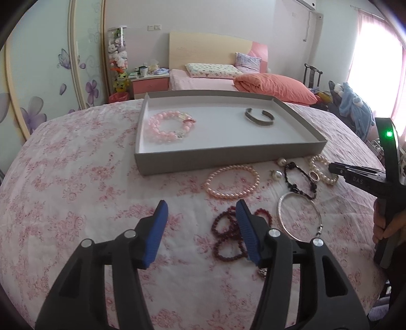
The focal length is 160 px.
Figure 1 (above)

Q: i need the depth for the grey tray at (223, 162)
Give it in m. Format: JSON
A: {"answer_m": 0.195}
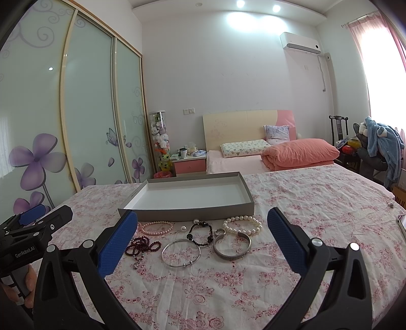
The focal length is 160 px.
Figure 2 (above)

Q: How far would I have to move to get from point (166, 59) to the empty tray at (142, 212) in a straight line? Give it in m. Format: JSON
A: {"answer_m": 2.577}
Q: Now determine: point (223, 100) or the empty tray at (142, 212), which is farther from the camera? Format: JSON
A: {"answer": "point (223, 100)"}
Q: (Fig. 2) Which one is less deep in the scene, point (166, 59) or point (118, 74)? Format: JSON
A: {"answer": "point (118, 74)"}
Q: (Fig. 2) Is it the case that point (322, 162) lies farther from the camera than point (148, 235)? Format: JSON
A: {"answer": true}
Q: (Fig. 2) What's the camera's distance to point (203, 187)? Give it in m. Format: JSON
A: {"answer_m": 0.502}
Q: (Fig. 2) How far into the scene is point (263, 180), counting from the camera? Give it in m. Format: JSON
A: {"answer_m": 0.499}
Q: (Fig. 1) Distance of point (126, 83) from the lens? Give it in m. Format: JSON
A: {"answer_m": 1.590}
